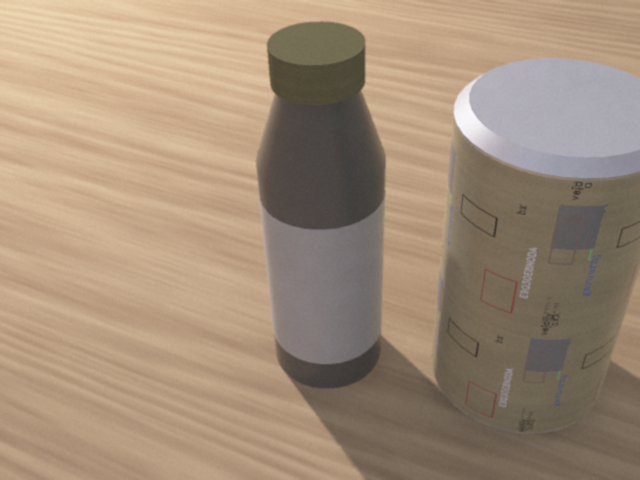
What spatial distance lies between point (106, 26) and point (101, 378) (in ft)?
1.15

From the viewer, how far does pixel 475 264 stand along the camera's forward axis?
9.40 inches

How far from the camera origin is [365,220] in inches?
9.88

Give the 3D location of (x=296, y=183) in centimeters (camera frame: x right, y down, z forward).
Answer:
(-0.7, -1.8, 23.8)

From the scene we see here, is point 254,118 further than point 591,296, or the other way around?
point 254,118

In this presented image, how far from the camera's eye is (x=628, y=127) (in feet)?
0.70

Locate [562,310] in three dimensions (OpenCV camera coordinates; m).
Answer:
(0.075, 0.022, 0.234)

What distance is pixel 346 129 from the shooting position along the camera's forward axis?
232 millimetres

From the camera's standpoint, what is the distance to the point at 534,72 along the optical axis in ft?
0.79

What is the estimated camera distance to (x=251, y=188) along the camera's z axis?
15.92 inches

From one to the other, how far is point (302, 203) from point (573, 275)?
8.6 centimetres

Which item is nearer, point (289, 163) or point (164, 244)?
point (289, 163)

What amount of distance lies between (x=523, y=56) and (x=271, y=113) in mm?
322

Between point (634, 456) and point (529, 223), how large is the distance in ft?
0.37

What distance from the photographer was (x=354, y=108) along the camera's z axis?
233mm

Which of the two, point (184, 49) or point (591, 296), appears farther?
point (184, 49)

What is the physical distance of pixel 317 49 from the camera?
224 mm
